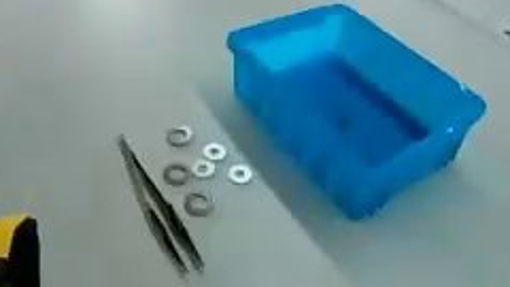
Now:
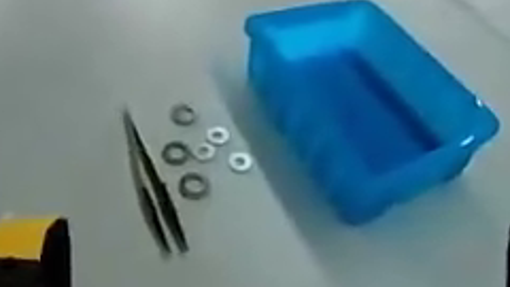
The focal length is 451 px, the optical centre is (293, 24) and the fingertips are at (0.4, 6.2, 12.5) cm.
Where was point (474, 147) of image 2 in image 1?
[464, 131]
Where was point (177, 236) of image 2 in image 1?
[191, 253]
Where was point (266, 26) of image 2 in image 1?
[247, 41]
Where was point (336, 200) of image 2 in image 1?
[337, 199]
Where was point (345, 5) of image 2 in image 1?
[321, 12]
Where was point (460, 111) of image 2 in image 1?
[445, 99]
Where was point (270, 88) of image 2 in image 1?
[259, 100]
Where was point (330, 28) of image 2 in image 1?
[310, 36]
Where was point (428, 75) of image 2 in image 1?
[410, 69]
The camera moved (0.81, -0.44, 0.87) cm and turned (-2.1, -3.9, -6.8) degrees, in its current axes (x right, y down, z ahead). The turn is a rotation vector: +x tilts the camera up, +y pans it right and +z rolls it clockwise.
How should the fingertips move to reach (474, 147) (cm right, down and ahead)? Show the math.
In image 1: (464, 131)
Lens distortion: too large to triangulate
Estimated depth ≈ 26.1 cm
Right of the camera ≈ 11.4 cm
Down from the camera ≈ 7.8 cm
From the fingertips = (right, down, depth) - fingertips = (11.4, 7.8, 26.1) - (0.4, 6.2, 12.5) = (11.0, 1.6, 13.6) cm
Between the fingers? no
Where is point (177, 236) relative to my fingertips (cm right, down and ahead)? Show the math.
In image 1: (191, 253)
Lens distortion: too large to triangulate
Estimated depth ≈ 23.3 cm
Right of the camera ≈ -6.7 cm
Down from the camera ≈ 12.2 cm
From the fingertips = (right, down, depth) - fingertips = (-6.7, 12.2, 23.3) - (0.4, 6.2, 12.5) = (-7.1, 6.0, 10.8) cm
Between the fingers? no
